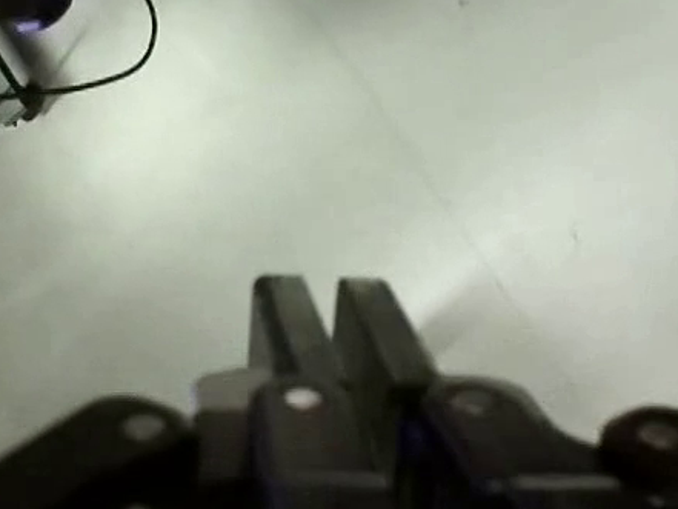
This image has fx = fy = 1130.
Input: Please estimate how far the spot at pixel x=303, y=102 lies from the spot at pixel x=13, y=366. Use feet. Just the number.
Output: 2.8
Input: Along the viewing direction, how far away is the spot at pixel x=14, y=159? Use feet. Just the number.
Output: 6.4
Input: Determine whether the spot at pixel x=245, y=429 or the spot at pixel x=303, y=102 is closer to the camera.
Output: spot at pixel x=245, y=429
Input: i need the depth for the spot at pixel x=265, y=114
Use feet. Just the number.
Output: 5.7
Input: Which is more close to camera, the spot at pixel x=486, y=371 or the spot at pixel x=13, y=366?
Output: spot at pixel x=486, y=371
Input: Depth estimate for the spot at pixel x=280, y=260, please. Use feet. Just the number.
Output: 6.0
